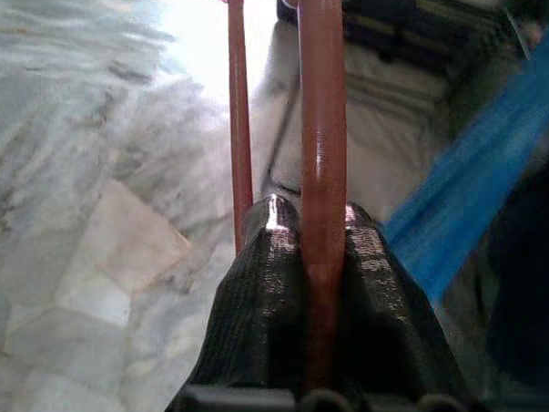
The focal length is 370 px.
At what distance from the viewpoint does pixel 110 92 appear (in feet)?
4.159

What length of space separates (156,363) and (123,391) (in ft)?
0.250

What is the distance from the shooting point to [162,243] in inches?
36.73

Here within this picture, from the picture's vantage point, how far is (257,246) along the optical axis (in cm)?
6.6

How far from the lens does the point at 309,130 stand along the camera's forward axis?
6.8 centimetres

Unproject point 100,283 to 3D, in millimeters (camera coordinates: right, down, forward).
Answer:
(-398, 176, 845)

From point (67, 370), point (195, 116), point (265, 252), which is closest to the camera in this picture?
point (265, 252)

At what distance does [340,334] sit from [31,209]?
1052 mm

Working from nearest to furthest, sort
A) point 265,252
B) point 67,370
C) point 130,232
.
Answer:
point 265,252
point 67,370
point 130,232

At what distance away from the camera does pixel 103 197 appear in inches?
38.79

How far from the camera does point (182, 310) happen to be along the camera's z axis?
2.768 feet

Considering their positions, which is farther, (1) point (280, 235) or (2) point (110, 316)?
(2) point (110, 316)

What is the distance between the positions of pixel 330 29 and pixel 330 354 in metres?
0.060

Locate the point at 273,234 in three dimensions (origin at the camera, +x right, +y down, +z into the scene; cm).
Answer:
(0.0, 0.5, 6.9)

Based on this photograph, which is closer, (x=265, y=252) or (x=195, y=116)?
(x=265, y=252)

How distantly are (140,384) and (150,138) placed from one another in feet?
2.363

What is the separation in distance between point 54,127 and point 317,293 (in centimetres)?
126.5

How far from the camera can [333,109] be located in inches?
2.66

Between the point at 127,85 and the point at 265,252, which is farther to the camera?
the point at 127,85

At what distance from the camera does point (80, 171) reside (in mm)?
1022

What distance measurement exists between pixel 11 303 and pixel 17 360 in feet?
0.407

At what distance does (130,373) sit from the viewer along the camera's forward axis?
75.3 cm

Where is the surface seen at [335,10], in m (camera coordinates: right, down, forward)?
(0.012, -0.037, 0.069)
